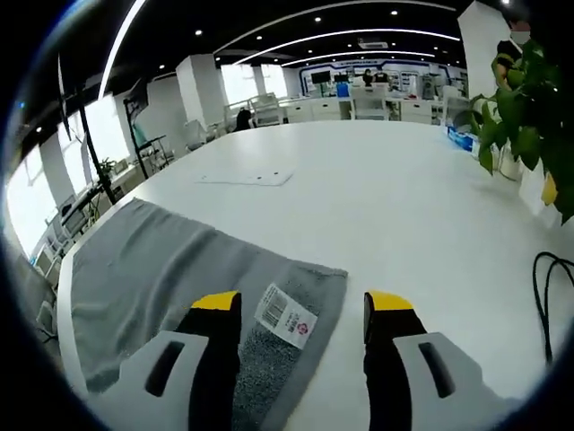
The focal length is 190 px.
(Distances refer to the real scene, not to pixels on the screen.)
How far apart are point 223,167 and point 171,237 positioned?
27.7 centimetres

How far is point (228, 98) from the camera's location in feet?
14.778

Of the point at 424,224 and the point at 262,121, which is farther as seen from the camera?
the point at 262,121

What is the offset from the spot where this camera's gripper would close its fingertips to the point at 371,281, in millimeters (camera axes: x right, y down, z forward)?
(53, 7, 20)

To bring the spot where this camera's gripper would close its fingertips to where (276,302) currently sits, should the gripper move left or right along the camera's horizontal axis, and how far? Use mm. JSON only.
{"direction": "left", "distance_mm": 25}

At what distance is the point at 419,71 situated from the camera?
13.286ft

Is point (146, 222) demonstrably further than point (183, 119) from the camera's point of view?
No

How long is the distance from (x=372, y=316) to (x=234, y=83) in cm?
619.6

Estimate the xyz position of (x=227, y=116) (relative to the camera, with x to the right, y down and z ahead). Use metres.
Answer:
(-1.115, -1.495, 2.641)

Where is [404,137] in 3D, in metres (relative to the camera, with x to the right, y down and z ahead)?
(0.311, -0.209, 0.463)

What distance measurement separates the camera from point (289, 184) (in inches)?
12.68

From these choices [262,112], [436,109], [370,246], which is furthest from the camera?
[262,112]

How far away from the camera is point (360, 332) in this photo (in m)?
0.113

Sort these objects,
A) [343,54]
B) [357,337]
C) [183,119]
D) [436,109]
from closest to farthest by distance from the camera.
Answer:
1. [357,337]
2. [436,109]
3. [183,119]
4. [343,54]

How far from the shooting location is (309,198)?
273 mm

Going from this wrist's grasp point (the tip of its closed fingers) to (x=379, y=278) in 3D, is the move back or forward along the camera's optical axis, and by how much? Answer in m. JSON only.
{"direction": "forward", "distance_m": 0.020}

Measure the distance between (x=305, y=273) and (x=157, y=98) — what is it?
5.509 m

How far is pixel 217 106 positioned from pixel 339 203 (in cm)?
473.6

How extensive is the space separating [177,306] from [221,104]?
4904 mm

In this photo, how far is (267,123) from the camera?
2676 millimetres

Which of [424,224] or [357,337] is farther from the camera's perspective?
[424,224]

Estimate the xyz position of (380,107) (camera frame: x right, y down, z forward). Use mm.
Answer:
(1060, -1298, 1994)

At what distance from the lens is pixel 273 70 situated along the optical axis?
5523mm

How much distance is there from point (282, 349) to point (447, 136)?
69.7cm

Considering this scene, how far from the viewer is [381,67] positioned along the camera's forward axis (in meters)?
4.653

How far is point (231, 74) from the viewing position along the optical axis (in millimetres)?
4391

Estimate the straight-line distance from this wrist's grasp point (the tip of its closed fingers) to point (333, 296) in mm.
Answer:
29
